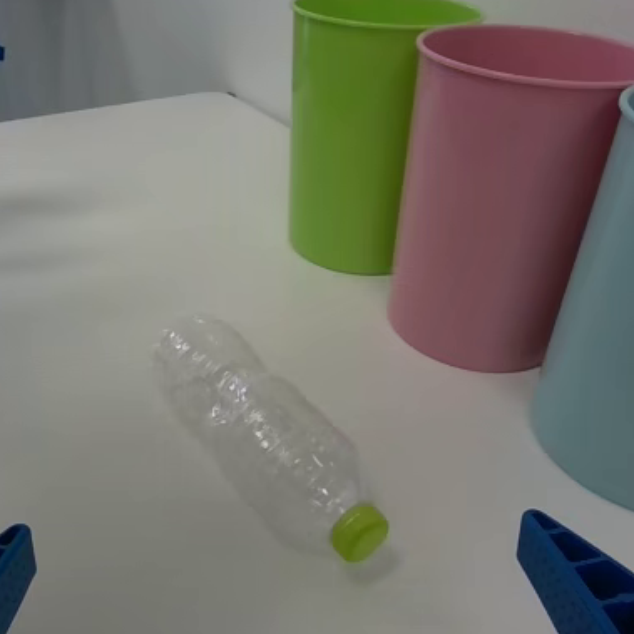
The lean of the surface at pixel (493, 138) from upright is 2°.
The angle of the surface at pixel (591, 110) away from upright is 5°.
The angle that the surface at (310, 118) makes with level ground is 88°.
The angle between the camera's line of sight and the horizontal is 34°.
